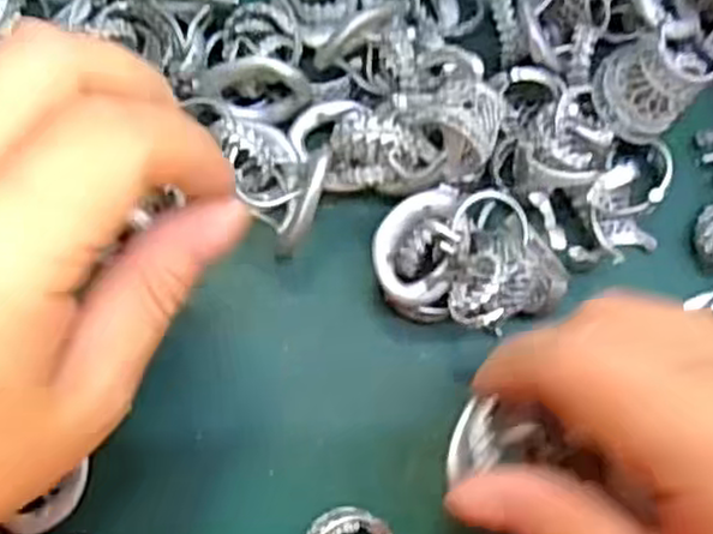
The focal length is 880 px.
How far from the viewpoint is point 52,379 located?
0.580 ft

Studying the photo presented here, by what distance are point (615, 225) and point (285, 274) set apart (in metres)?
0.109

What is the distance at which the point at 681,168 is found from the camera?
11.92 inches

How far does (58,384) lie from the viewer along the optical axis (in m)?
0.177

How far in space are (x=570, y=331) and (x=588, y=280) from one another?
0.330 ft

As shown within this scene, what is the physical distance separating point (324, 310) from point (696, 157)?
13.4 centimetres

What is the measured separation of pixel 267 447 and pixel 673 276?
0.144 meters

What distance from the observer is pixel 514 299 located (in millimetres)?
272

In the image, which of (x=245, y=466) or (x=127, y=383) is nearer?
(x=127, y=383)

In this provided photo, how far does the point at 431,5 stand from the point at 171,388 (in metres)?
0.154

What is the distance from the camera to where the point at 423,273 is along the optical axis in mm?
270

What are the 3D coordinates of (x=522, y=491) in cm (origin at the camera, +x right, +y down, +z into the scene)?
(3.8, 5.2, 20.4)

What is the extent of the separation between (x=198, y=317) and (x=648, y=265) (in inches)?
5.85

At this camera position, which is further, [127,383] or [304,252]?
[304,252]

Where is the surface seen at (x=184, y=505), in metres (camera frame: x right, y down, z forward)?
(-0.054, 0.075, 0.268)

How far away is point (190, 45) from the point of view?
280 mm

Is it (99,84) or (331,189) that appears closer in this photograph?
(99,84)

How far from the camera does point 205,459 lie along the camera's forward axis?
10.67 inches

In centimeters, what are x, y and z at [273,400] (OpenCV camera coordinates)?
(-2.7, 4.2, 27.5)

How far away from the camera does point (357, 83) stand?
0.952 feet

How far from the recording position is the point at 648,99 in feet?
0.918
